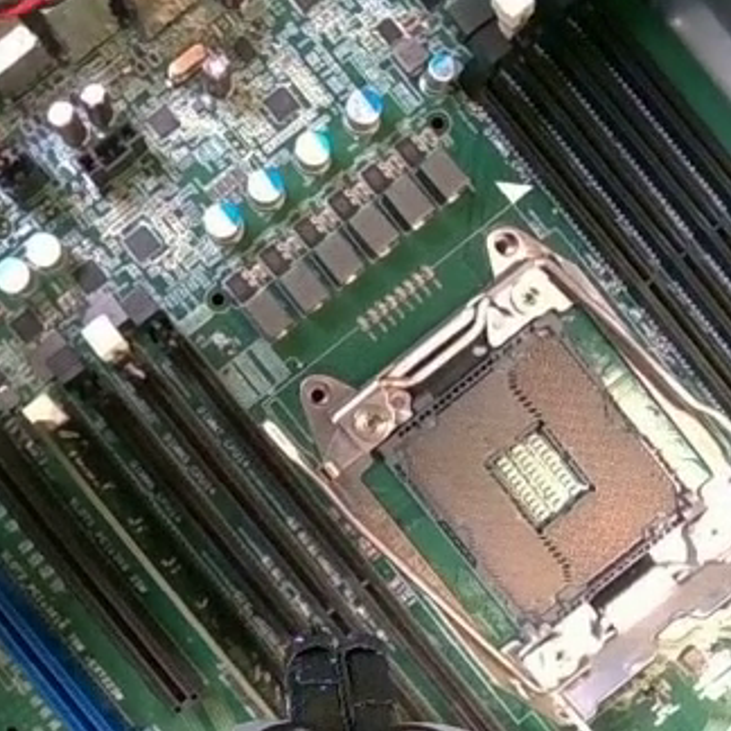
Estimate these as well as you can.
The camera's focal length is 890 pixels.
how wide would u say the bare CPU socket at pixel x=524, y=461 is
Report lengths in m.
0.049
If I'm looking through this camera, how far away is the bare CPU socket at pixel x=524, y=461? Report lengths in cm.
20.8
